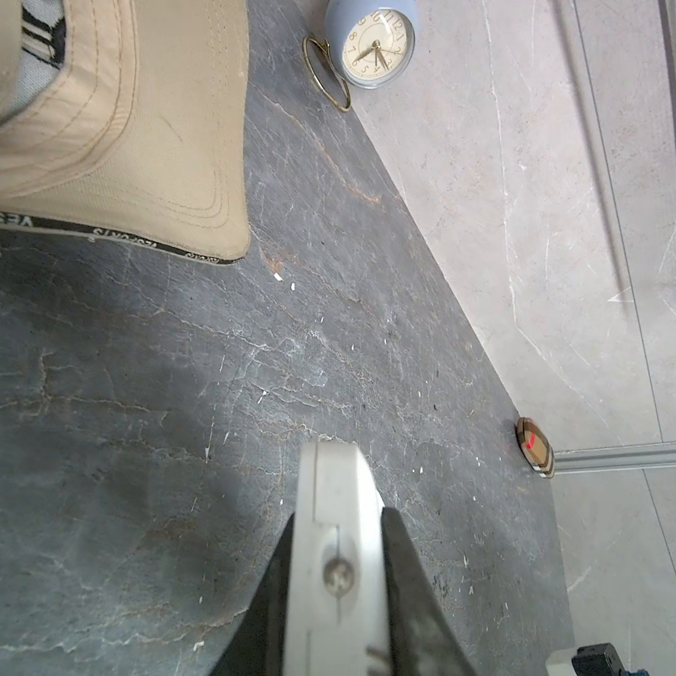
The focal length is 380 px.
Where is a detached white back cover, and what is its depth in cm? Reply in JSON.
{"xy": [337, 627], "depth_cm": 5.9}
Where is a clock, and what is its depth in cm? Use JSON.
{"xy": [367, 50], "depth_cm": 35.8}
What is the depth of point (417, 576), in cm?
7.4
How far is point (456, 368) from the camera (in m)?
0.502
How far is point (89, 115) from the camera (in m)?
0.146
